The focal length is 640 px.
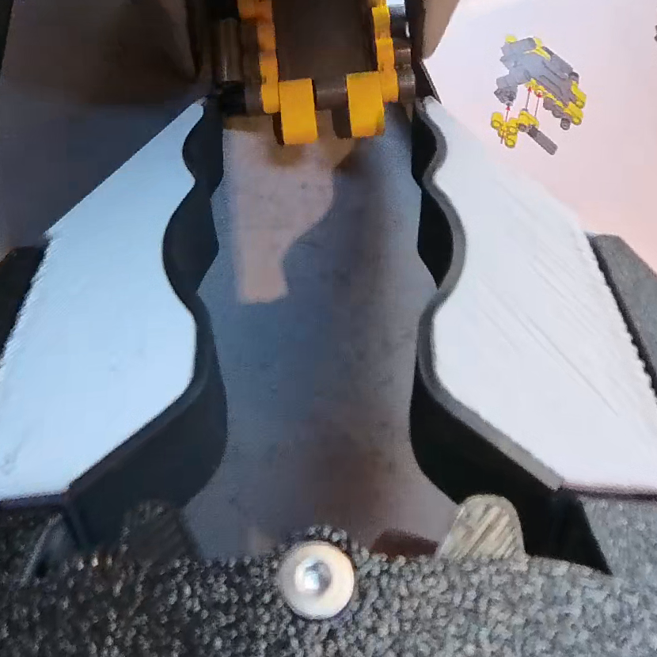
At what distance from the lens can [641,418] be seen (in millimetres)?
74

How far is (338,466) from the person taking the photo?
0.505 ft

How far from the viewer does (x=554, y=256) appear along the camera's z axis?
3.61 inches

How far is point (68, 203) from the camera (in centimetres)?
13.8

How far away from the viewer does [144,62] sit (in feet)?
0.464

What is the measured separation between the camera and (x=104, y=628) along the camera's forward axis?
5.6 cm

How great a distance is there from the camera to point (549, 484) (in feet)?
0.226
